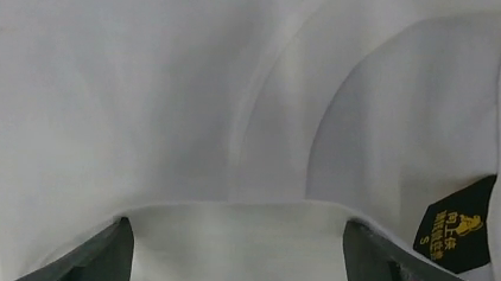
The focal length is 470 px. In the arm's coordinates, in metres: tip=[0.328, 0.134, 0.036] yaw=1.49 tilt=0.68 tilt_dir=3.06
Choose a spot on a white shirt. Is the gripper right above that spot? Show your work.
White shirt: pixel (241, 68)
Spot straight below the gripper: (238, 215)
Gap right in the picture ≈ 0.001 m
Gap up in the picture ≈ 0.052 m
Picture right, in the arm's axes = (cos(yaw), sin(yaw)) = (cos(1.49), sin(1.49)) = (0.081, 0.997)
Picture up, in the arm's axes = (-sin(yaw), cos(yaw)) = (-0.997, 0.081)
Move = gap right * picture right + gap up * picture up = 0.001 * (0.081, 0.997) + 0.052 * (-0.997, 0.081) = (-0.052, 0.005) m
Goal = tip + move = (0.328, 0.134) + (-0.052, 0.005) = (0.276, 0.139) m
Length of the move = sqrt((-0.052)^2 + 0.005^2) = 0.052 m
Lined up (within 0.02 m)? 0.052 >= 0.02, so no
